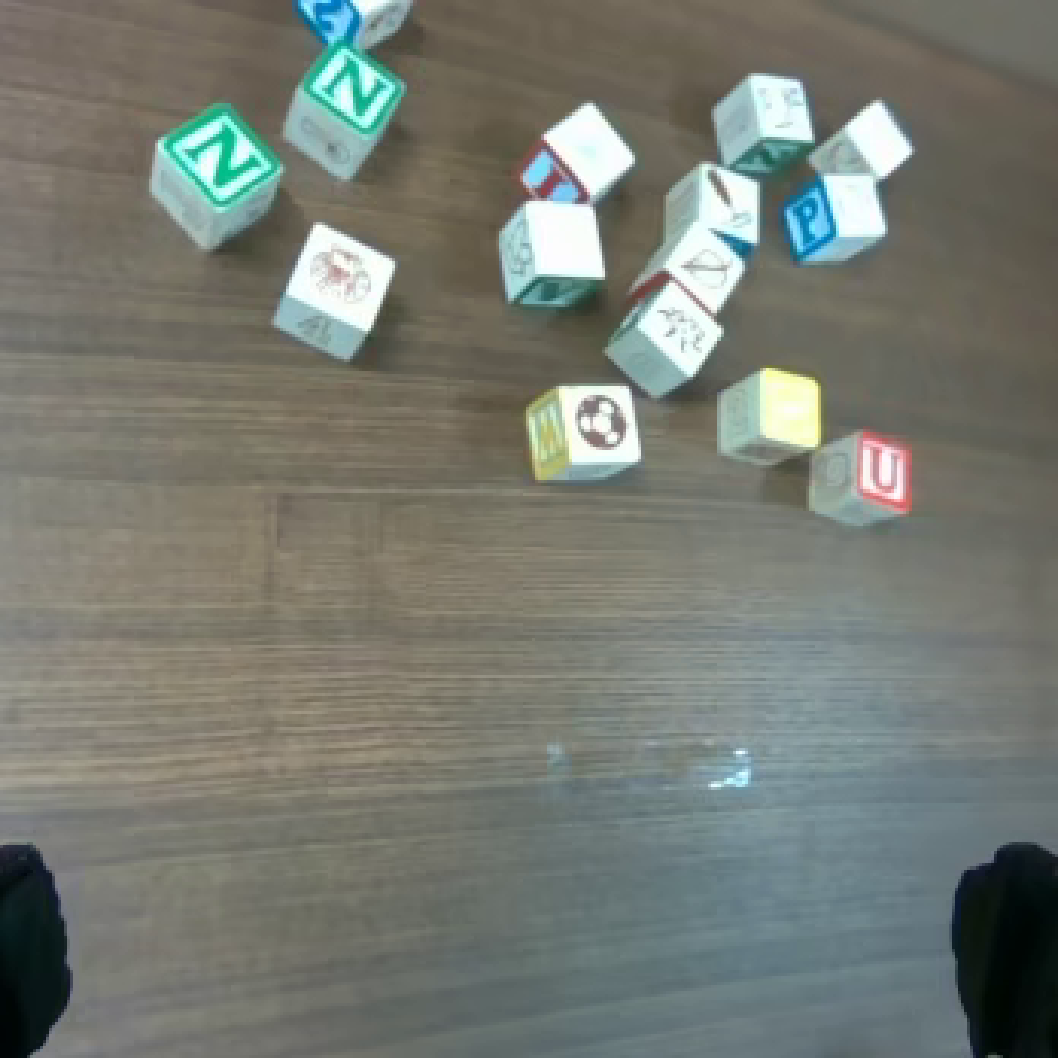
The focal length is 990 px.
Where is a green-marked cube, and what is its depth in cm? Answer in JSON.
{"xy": [554, 250], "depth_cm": 36.9}
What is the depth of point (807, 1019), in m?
0.387
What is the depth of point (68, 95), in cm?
33.4
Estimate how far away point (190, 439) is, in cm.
32.9
